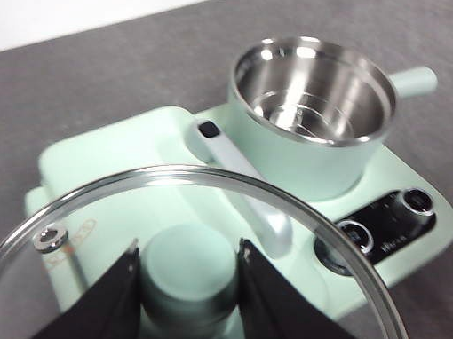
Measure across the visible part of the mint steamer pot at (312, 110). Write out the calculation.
Actual size ≈ 15.8 cm
Edge pixels: (256, 46), (376, 147)
Size in the image = √((376 - 256)² + (147 - 46)²) = 157 px
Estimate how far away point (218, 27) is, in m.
0.709
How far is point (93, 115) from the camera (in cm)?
54.7
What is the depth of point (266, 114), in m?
0.447
